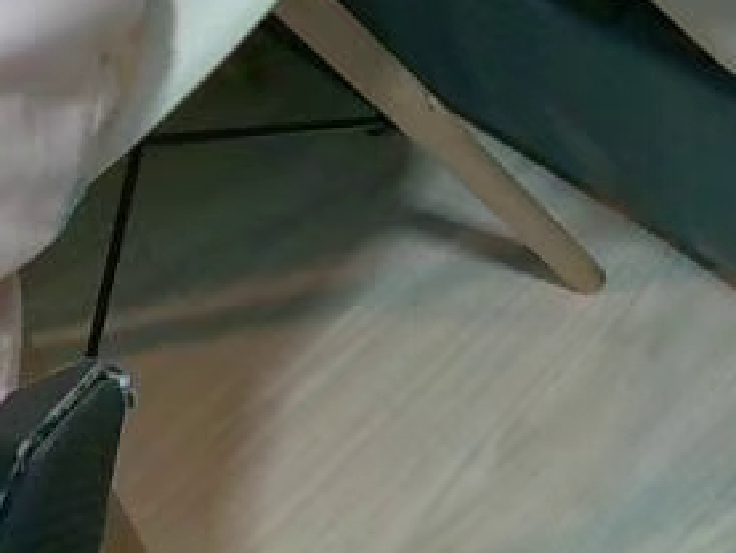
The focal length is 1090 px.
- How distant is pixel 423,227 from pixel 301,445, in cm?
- about 18.7 cm
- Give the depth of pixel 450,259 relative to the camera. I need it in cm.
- about 75.5 cm
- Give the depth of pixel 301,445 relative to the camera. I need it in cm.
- about 69.9 cm
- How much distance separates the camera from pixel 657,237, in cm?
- about 72.8 cm
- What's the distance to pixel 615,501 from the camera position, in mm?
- about 606 mm
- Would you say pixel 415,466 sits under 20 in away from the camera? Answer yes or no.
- no
